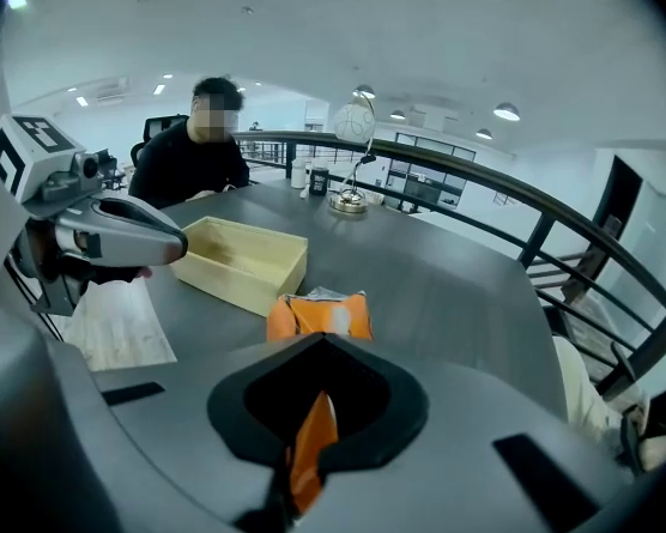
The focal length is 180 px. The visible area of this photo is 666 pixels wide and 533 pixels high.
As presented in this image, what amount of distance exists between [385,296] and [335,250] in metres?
0.160

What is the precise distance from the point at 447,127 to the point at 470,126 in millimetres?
679

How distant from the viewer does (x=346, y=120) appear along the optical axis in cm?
42.1

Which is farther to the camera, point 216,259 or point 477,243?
point 477,243

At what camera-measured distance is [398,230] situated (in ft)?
1.843

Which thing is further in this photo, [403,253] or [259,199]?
[259,199]

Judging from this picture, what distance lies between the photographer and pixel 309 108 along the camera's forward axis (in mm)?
4438

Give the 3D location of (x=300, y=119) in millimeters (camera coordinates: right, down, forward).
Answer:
(-1017, -4574, 4515)

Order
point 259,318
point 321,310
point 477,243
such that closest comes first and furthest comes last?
point 321,310, point 259,318, point 477,243

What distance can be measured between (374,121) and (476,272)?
0.526 metres

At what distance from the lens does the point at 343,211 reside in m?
0.634

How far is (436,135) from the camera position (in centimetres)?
441.3

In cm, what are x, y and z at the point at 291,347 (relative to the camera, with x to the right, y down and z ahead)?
(-2.2, 4.4, 9.2)

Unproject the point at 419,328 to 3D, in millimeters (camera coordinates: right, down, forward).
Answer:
(141, 104, 277)

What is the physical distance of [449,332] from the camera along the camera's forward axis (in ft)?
0.900

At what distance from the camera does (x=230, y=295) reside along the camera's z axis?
0.250 meters

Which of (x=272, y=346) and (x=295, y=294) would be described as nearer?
(x=272, y=346)

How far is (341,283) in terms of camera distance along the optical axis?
34.3 cm

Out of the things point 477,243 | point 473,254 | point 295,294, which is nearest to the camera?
point 295,294

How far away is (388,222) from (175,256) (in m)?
0.603

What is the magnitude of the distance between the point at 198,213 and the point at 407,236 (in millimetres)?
683

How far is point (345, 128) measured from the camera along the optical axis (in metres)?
0.438

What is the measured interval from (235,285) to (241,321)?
57mm
